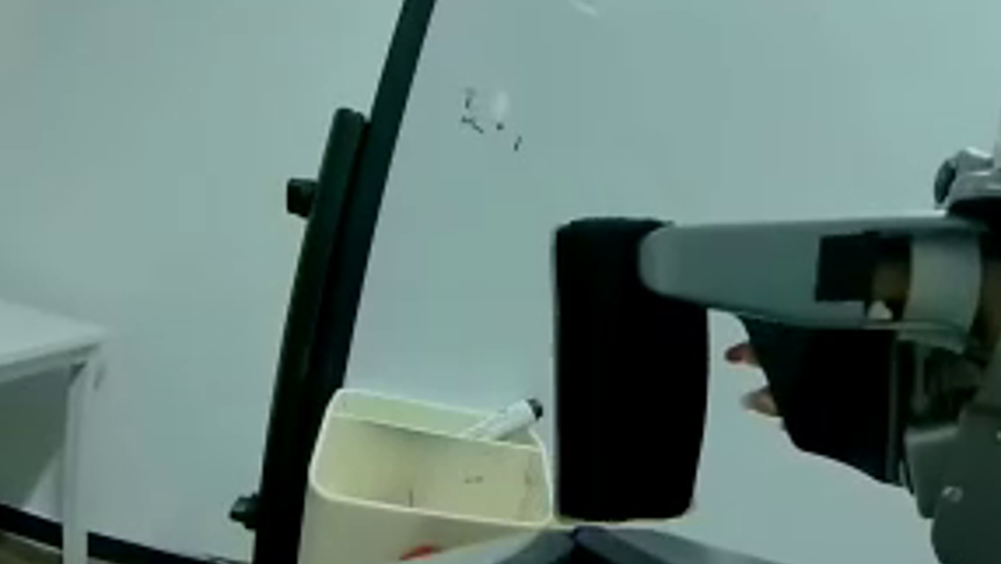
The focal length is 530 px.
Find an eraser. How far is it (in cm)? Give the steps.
Position in the image: (628, 366)
Edges: (554, 369), (705, 369)
Apparent span = 705 − 554 = 151 px
Actual span ≈ 5.4 cm
Distance = focal length × actual span ÷ apparent span = 530 × 5.4 ÷ 151 = 19.0 cm
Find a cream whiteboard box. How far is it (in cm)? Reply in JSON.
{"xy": [418, 485], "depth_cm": 27.7}
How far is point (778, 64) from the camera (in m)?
0.399
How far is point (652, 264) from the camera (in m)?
0.175
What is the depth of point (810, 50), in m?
0.409
